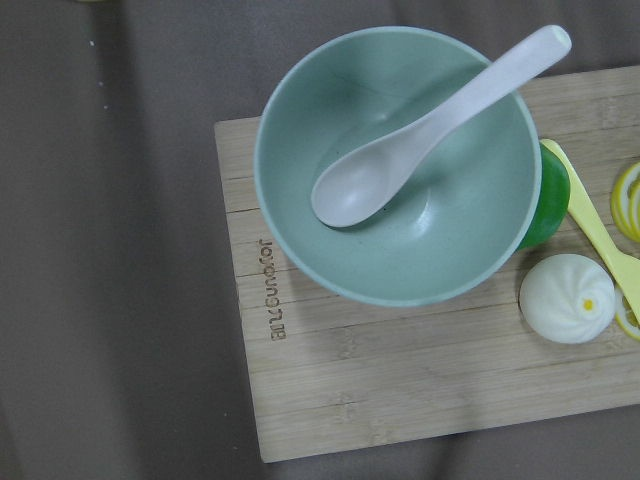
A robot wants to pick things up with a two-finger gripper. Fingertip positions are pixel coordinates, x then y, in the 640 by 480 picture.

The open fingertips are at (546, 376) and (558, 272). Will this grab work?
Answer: No

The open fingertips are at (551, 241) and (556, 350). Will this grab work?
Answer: Yes

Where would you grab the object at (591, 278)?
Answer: [[547, 354], [570, 238]]

